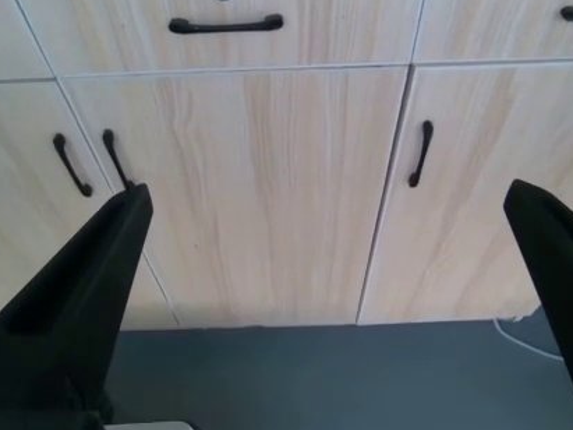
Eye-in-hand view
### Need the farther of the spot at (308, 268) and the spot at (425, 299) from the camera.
the spot at (425, 299)

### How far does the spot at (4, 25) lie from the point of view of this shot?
about 526 mm

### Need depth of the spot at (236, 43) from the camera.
about 545 mm

